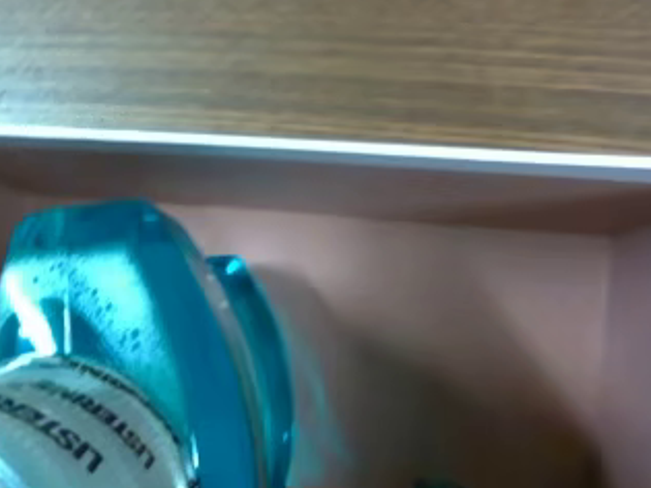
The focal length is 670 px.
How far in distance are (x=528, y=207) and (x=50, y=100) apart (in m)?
0.162

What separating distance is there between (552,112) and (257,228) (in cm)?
9.7

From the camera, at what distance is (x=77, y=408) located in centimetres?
6.6

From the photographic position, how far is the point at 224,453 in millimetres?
87

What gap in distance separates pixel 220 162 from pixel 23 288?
0.068m

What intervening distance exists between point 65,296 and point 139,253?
0.46 inches

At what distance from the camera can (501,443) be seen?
212 millimetres

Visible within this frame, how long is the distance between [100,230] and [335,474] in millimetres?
146

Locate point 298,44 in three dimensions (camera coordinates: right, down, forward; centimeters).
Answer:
(-1.0, -6.6, 22.7)

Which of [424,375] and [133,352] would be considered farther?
[424,375]

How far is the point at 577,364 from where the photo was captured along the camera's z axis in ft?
0.698

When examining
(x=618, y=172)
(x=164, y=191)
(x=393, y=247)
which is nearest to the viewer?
(x=618, y=172)

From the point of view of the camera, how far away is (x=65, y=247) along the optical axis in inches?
3.49

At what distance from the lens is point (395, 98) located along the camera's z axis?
0.224 metres

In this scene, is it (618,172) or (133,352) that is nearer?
(133,352)

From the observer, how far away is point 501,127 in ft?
0.727

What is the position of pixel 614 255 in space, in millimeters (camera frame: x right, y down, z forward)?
(82, 4, 213)

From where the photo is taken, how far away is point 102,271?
0.087 metres

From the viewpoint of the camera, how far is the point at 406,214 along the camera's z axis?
0.657 feet

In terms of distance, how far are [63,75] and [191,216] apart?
7.1 cm

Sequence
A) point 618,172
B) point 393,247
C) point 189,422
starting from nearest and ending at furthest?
point 189,422, point 618,172, point 393,247

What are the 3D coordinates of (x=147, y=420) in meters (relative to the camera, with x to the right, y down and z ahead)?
(-0.021, 0.021, 0.075)
